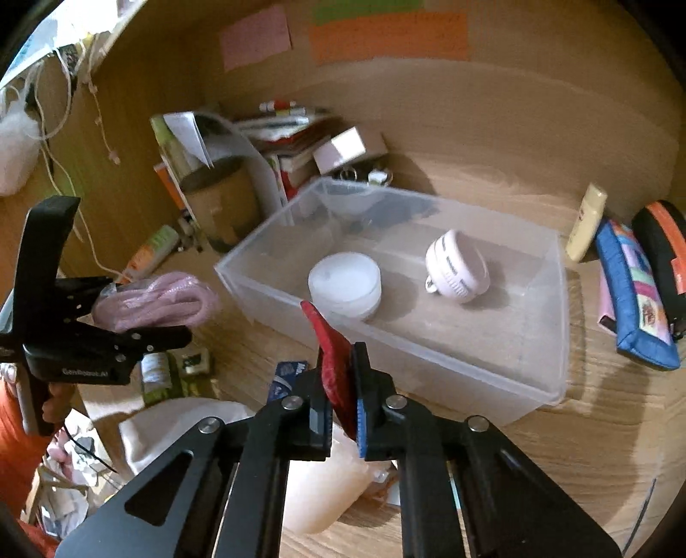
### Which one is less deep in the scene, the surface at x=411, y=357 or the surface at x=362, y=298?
surface at x=411, y=357

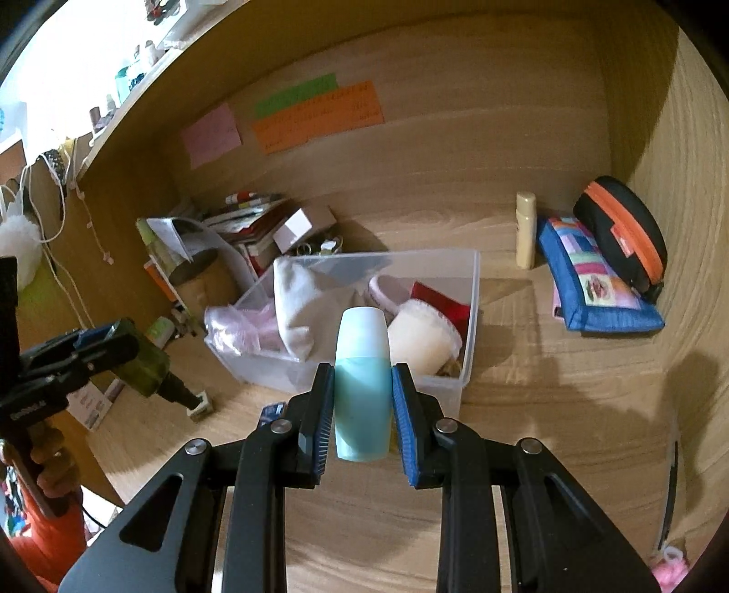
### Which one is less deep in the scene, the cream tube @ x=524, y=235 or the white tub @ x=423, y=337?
white tub

